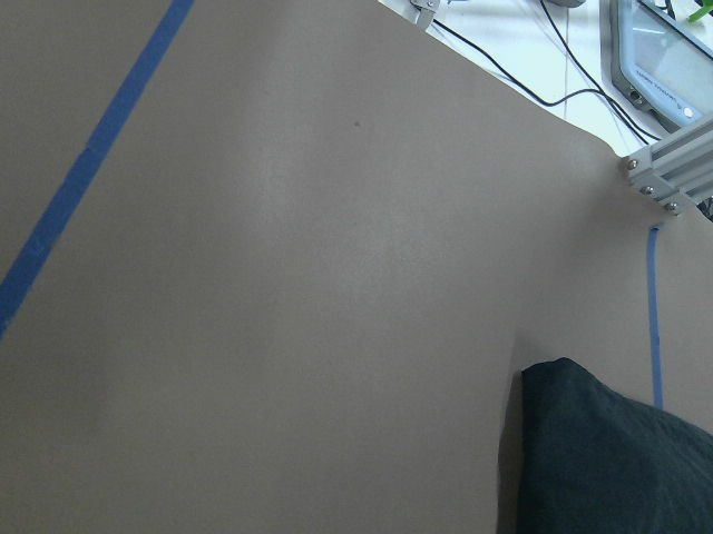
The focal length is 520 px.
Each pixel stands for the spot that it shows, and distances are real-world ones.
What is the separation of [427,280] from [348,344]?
0.227ft

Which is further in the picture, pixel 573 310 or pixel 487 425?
pixel 573 310

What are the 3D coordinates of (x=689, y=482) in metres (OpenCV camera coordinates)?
(0.210, 0.134, 0.325)

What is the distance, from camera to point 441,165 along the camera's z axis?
1.156 feet

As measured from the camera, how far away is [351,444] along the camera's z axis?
0.256 meters

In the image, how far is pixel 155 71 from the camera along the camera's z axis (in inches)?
10.77

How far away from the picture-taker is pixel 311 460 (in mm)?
245

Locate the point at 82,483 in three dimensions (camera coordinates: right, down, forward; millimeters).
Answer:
(-106, 83, 200)

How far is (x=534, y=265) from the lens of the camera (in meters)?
0.362

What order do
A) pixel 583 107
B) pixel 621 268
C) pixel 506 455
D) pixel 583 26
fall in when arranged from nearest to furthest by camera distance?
pixel 506 455 < pixel 621 268 < pixel 583 107 < pixel 583 26

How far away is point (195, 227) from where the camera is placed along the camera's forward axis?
0.255 metres

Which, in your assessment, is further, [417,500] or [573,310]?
[573,310]

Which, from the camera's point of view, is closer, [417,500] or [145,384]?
[145,384]

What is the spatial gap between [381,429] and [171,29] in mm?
246

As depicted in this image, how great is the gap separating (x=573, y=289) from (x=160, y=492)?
0.296m

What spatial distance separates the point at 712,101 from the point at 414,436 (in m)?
0.808

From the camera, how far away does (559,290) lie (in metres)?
0.366

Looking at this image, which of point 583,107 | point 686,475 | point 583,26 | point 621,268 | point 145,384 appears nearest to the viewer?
point 145,384

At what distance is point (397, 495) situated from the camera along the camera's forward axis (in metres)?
0.259

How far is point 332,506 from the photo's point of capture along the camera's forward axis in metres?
0.242

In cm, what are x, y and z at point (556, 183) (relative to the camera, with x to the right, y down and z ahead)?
(15.6, -6.8, 40.5)

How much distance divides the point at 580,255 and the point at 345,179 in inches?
7.78

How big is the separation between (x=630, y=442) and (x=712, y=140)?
242 millimetres
